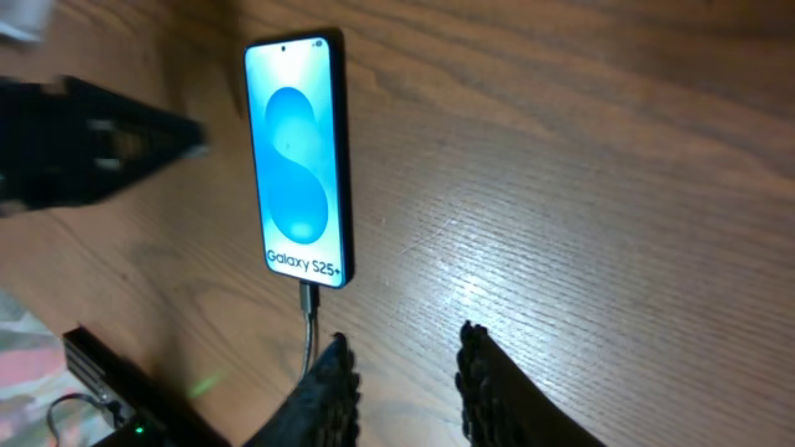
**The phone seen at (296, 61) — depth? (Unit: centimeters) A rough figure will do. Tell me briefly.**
It's about 24 cm away.

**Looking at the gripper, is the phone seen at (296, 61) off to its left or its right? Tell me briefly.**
Confirmed: left.

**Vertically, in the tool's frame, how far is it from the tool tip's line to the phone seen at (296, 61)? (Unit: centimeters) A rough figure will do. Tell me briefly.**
Shift 6 cm up to line up.

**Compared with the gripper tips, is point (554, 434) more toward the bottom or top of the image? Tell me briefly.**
Point (554, 434) is nearer the bottom of the image than the gripper tips.

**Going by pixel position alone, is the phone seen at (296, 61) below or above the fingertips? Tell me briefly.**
The phone seen at (296, 61) appears above the fingertips in the image.

